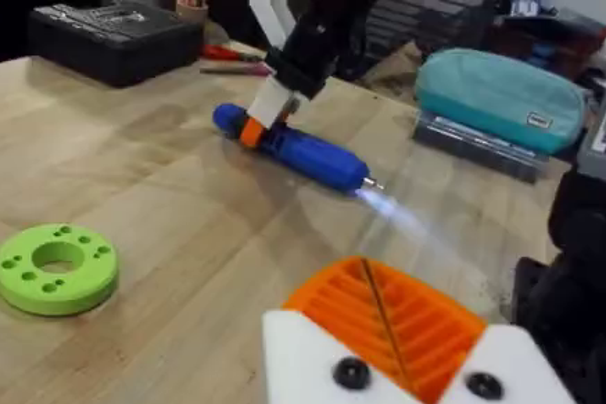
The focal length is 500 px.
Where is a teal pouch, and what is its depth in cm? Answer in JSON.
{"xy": [483, 89], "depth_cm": 75.1}
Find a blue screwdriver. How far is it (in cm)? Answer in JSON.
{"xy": [314, 157], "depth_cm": 58.4}
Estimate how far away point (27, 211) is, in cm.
44.9
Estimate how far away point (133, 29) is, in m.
0.725
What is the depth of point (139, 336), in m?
0.363
